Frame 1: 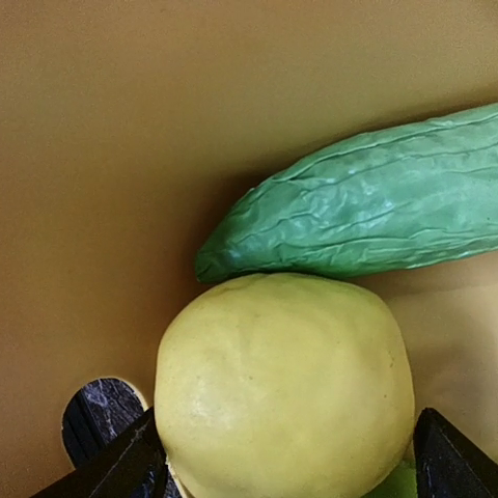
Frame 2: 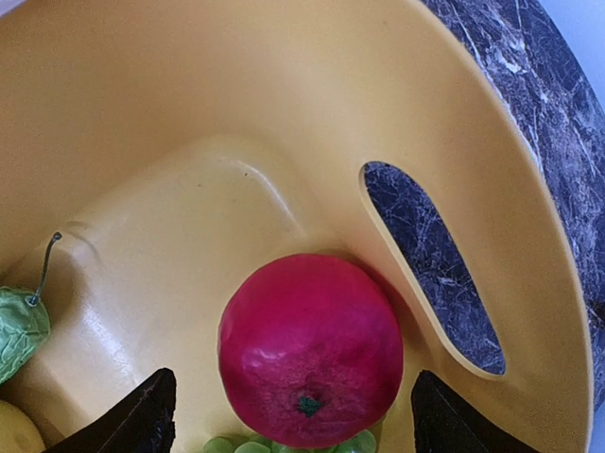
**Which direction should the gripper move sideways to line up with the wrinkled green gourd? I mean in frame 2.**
Left

